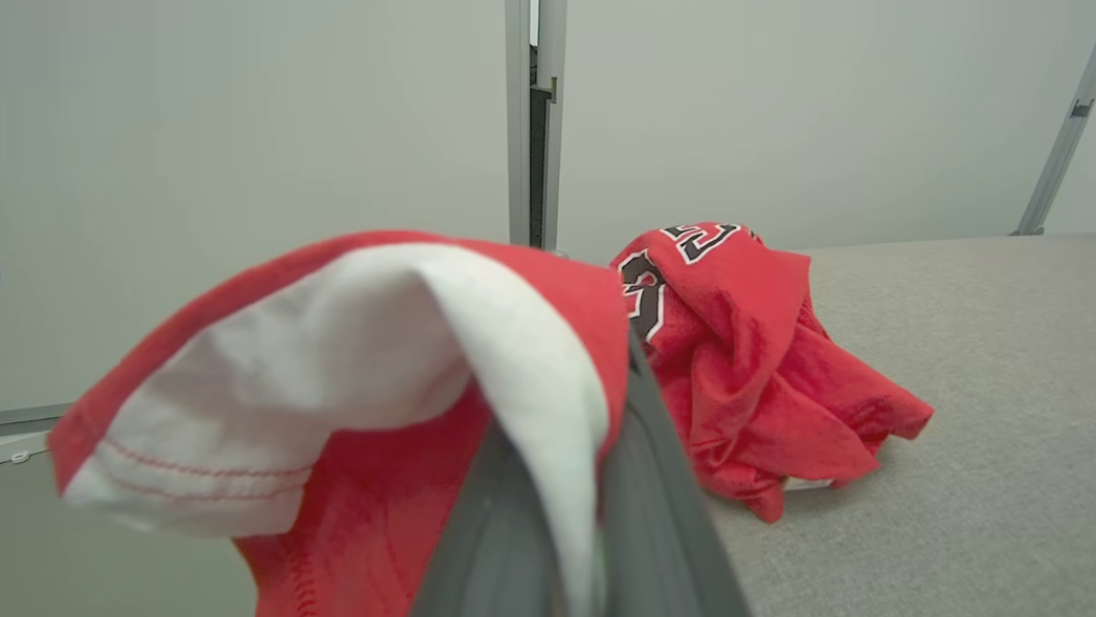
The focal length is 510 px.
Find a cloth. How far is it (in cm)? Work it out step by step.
Location: (786, 413)
Edge pixels: (643, 234), (846, 482)
Size in pixels = √((846 - 643)² + (482 - 234)²) = 320 px
Physical size ≈ 16.5 cm
Distance = focal length · physical size / size in pixels = 510 · 16.5 / 320 = 26.3 cm
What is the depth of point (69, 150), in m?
0.553
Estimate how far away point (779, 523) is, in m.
0.255
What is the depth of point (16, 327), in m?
0.617
